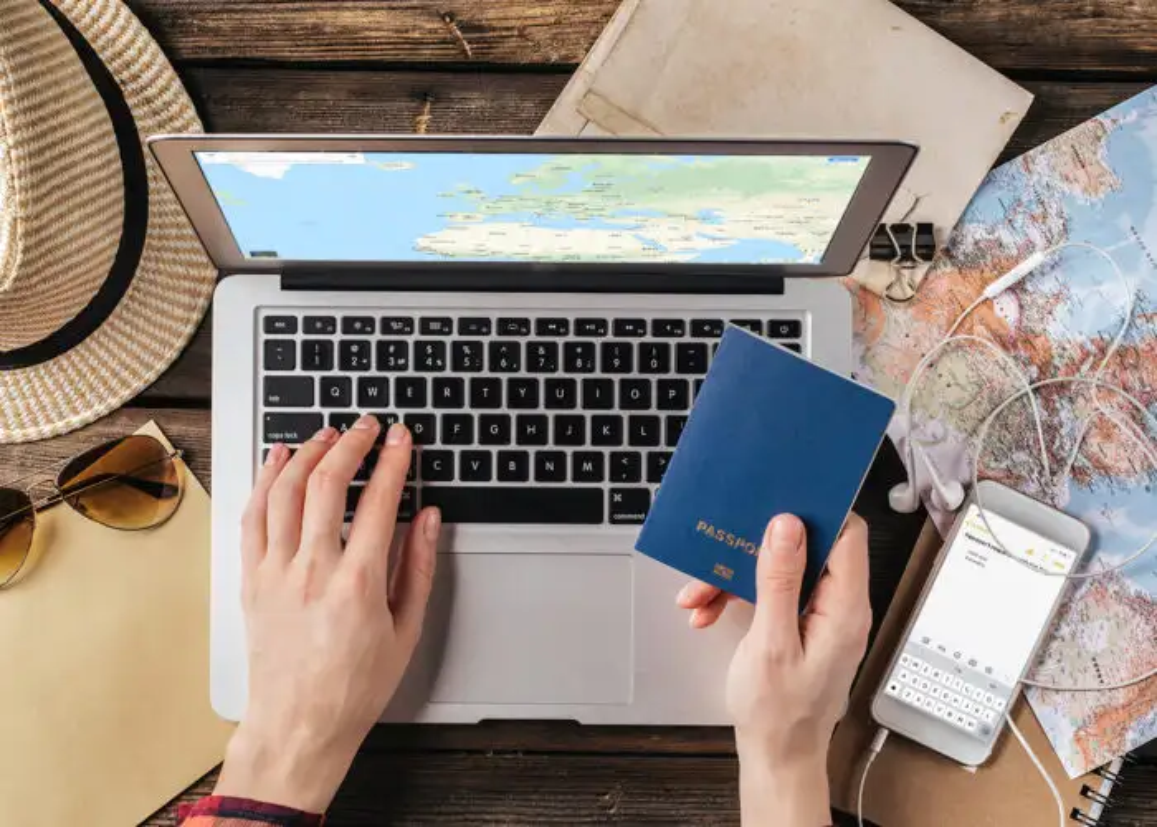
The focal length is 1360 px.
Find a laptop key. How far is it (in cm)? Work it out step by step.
Position in the image: (516, 505)
Endpoints: (422, 501), (602, 506)
Apparent span = sqrt((602 - 422)**2 + (506 - 501)**2) = 180 px
Actual span ~ 8.9 cm
Depth = focal length * actual span / apparent span = 1360 * 8.9 / 180 = 67.2 cm
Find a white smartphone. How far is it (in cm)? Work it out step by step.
Position in the image: (977, 624)
Endpoints: (921, 743), (1037, 501)
Apparent span = sqrt((1037 - 921)**2 + (743 - 501)**2) = 268 px
Actual span ~ 13.8 cm
Depth = focal length * actual span / apparent span = 1360 * 13.8 / 268 = 70.0 cm
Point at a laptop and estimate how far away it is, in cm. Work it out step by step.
Position in the image: (514, 374)
Endpoints: (217, 467), (891, 195)
Apparent span = sqrt((891 - 217)**2 + (467 - 195)**2) = 727 px
Actual span ~ 35.7 cm
Depth = focal length * actual span / apparent span = 1360 * 35.7 / 727 = 66.8 cm
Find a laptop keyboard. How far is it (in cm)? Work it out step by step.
Position in the image: (501, 404)
Endpoints: (263, 389), (799, 349)
Apparent span = sqrt((799 - 263)**2 + (389 - 349)**2) = 537 px
Actual span ~ 26.4 cm
Depth = focal length * actual span / apparent span = 1360 * 26.4 / 537 = 66.9 cm
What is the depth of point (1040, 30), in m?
0.728
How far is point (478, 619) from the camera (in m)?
0.673
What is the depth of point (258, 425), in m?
0.668
